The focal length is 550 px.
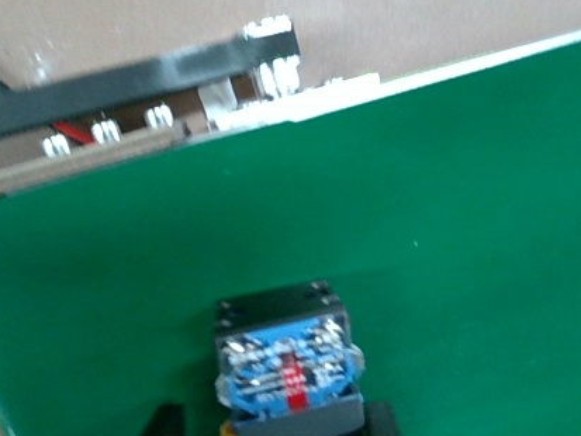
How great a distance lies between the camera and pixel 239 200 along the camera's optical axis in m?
0.151

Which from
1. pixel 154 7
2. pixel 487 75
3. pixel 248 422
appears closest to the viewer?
pixel 248 422

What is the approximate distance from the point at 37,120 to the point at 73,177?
2.0 cm

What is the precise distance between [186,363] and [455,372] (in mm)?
83

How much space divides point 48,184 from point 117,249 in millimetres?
24

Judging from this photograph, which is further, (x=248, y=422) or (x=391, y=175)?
(x=391, y=175)

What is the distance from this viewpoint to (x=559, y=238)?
0.164m

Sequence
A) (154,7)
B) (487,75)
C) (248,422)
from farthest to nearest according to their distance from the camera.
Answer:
(154,7)
(487,75)
(248,422)

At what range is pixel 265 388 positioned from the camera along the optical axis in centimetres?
13.3

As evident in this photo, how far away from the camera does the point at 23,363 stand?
0.506 feet

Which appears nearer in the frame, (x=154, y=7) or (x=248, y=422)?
(x=248, y=422)

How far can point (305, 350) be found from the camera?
133 millimetres

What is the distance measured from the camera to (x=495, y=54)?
22.3cm

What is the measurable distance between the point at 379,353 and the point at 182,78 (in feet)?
0.334

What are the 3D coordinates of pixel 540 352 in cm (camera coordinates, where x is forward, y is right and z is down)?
(17.1, 8.1, 4.3)

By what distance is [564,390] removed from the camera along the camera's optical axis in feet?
0.574

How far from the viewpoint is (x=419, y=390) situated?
169 mm

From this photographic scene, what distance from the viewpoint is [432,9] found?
0.215 m

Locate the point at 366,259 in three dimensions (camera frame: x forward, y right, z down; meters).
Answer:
(0.158, 0.022, 0.012)

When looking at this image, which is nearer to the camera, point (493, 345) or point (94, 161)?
point (94, 161)

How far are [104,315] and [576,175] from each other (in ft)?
0.473

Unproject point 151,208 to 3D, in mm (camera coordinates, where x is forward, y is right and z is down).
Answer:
(148, -37, -2)
